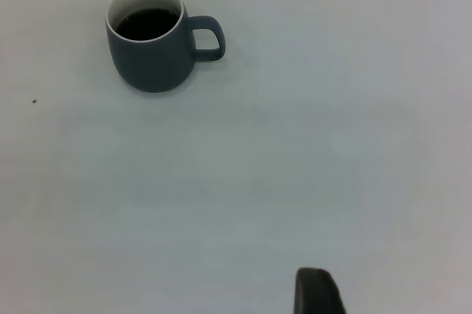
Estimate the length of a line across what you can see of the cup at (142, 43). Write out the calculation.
True span ≈ 10.2 cm
Edges: (113, 63), (187, 15)
Apparent span = √((187 - 113)² + (63 - 15)²) = 88 px
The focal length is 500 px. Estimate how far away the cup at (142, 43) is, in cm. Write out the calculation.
Distance from the camera = focal length · true span / apparent span = 500 · 10.2 / 88 = 58.0 cm
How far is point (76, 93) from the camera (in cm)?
59.0
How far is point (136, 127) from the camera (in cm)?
56.6
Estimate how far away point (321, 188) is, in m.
0.525
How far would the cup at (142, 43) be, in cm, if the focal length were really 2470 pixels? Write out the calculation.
Distance from the camera = focal length · true span / apparent span = 2470 · 10.2 / 88 = 286.3 cm
